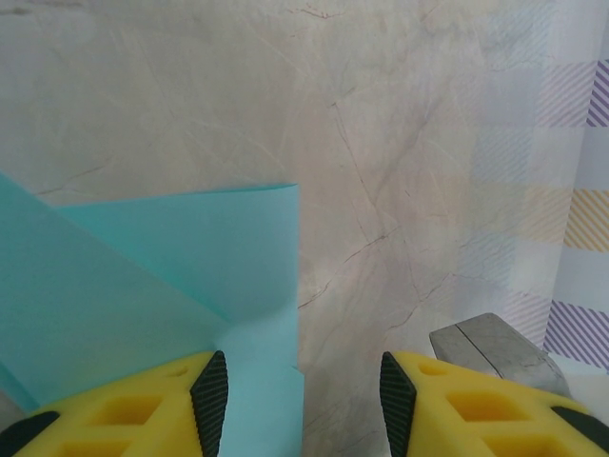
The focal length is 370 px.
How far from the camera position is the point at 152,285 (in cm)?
8.0

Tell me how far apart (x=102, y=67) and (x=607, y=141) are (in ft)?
2.114

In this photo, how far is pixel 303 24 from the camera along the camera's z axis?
0.098 m

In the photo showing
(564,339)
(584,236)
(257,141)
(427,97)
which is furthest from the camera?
(564,339)

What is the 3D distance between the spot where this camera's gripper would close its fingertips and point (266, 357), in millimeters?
21

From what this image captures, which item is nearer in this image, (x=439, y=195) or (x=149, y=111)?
(x=149, y=111)

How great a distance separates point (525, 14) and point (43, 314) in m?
0.288

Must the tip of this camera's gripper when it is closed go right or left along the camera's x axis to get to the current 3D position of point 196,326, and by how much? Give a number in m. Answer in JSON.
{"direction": "left", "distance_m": 0.026}

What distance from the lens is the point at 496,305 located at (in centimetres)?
29.8

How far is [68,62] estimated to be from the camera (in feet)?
0.203

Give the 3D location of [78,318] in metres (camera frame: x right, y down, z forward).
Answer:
(-0.042, 0.017, 0.070)

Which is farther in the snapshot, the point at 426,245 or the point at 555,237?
the point at 555,237

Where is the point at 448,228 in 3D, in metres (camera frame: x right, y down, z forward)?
(0.079, 0.000, 0.197)

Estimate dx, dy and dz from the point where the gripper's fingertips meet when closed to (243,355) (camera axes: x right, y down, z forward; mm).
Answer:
(-16, 0, 11)

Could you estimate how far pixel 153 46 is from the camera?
0.072 metres

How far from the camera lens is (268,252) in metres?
0.104

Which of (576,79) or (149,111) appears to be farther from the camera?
(576,79)

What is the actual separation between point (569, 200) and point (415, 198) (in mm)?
442

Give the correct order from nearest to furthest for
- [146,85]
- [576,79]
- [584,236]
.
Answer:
[146,85], [576,79], [584,236]

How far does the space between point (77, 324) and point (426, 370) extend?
0.070 m

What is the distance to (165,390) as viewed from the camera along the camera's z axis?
0.229ft

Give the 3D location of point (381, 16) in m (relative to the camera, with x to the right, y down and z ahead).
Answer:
(0.027, -0.070, 0.122)

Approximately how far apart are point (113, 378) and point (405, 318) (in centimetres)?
13.4

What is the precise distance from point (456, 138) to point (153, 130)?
15.5 centimetres

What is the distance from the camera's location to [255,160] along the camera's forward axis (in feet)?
0.311

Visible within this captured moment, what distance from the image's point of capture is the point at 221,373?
9.0 centimetres

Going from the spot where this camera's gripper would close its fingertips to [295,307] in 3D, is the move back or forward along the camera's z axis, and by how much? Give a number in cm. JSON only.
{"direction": "forward", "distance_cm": 2.3}
